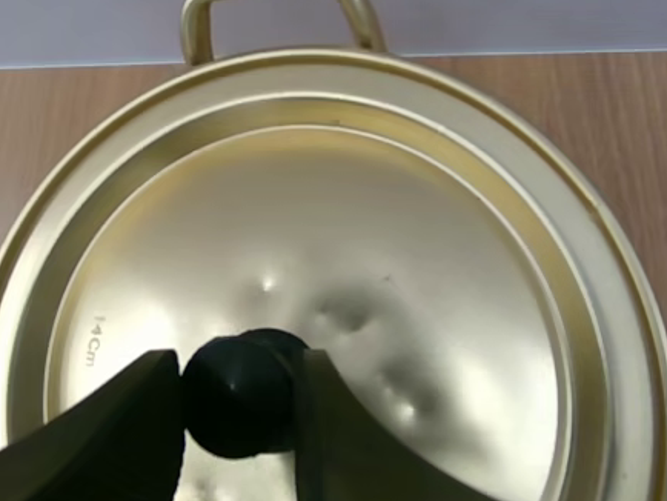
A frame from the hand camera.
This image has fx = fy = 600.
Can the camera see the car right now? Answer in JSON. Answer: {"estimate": false}
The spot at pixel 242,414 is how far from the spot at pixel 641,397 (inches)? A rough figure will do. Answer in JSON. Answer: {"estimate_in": 3}
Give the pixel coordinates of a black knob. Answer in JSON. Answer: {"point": [238, 395]}
